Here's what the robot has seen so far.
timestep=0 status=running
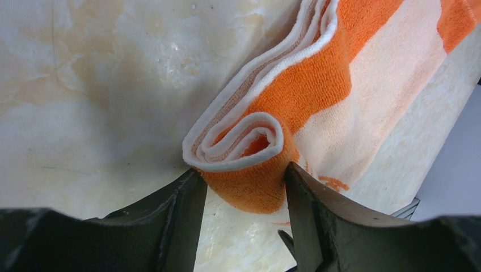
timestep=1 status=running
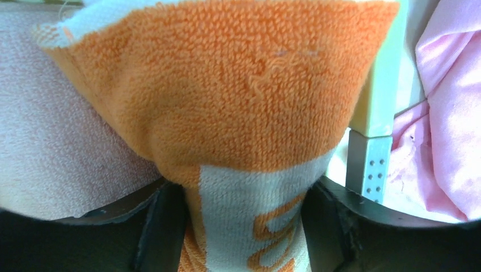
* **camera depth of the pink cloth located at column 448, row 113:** 15.4 cm
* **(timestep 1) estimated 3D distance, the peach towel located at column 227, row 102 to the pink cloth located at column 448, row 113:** 15.8 cm
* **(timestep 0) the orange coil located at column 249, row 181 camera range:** 13.6 cm
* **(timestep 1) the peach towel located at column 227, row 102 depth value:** 7.2 cm
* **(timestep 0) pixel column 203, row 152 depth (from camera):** 13.8 cm
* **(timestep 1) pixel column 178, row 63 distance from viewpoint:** 6.7 cm
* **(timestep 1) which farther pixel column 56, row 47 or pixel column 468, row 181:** Pixel column 468, row 181
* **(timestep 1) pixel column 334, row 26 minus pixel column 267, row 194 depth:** -2.5 cm
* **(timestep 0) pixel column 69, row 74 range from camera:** 9.3 cm
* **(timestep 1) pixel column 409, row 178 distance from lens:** 17.2 cm
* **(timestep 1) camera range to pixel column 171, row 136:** 8.0 cm
